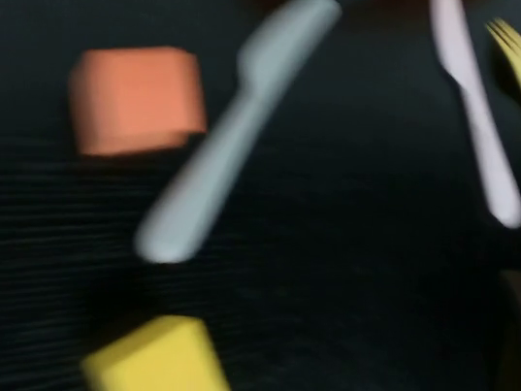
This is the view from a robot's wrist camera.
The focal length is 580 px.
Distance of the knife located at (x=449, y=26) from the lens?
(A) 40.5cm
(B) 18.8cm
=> (A)
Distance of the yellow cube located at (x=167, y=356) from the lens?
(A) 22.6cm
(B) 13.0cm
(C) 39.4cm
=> (A)
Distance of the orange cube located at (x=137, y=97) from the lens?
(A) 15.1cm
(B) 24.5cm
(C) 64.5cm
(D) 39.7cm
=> (B)
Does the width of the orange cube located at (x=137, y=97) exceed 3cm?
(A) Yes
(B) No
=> (A)
